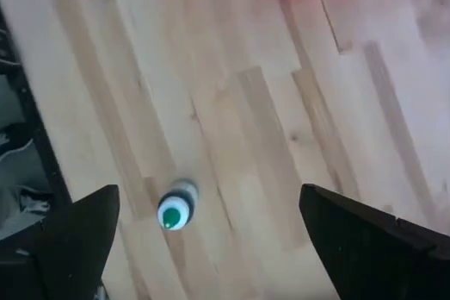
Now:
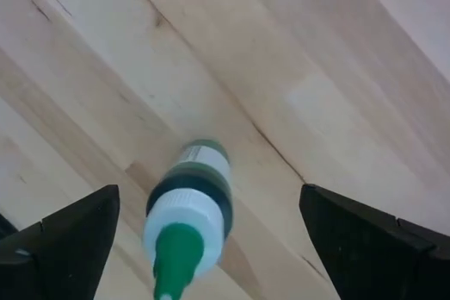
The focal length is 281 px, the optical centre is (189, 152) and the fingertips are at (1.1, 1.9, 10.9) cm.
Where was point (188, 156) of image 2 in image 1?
[183, 186]
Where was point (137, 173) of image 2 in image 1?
[148, 182]
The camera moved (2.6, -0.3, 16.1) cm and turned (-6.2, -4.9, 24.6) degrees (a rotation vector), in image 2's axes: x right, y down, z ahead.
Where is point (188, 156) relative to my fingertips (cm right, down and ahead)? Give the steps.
Match in image 1: (183, 186)
Lens distortion: small, but the parallax is too slight for a reliable depth
Estimated depth ≈ 13.8 cm
Right of the camera = (x - centre x) * depth / focal length = (188 - 189) * 13.8 / 281 = 0.0 cm
Down from the camera = (y - centre y) * depth / focal length = (156 - 152) * 13.8 / 281 = 0.2 cm
From the fingertips = (right, down, depth) - fingertips = (0.0, 0.2, 13.8) - (1.1, 1.9, 10.9) = (-1.1, -1.7, 2.9) cm
Is that point where the fingertips would close? no
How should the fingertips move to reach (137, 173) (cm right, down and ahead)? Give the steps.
Match in image 1: (148, 182)
Lens distortion: small
With the camera's turn undone = (148, 182) rotated by (6.2, 4.9, -24.6) degrees = (181, 161)
Parallax in x = 181 - 137 = 44 px
Pixels from centre = 181 - 189 = -8 px
Depth = (focal length * move right - pixels from centre * move ahead) / parallax = (281 * 2.6 - (-8) * 16.1) / 44 = (730.6 - (-128.8)) / 44 = 859.4 / 44 = 19.5 cm
Right of the camera = (x - centre x) * depth / focal length = (137 - 189) * 19.5 / 281 = -3.6 cm
Down from the camera = (y - centre y) * depth / focal length = (173 - 152) * 19.5 / 281 = 1.5 cm
From the fingertips = (right, down, depth) - fingertips = (-3.6, 1.5, 19.5) - (1.1, 1.9, 10.9) = (-4.7, -0.4, 8.6) cm
Is that point where the fingertips would close? no
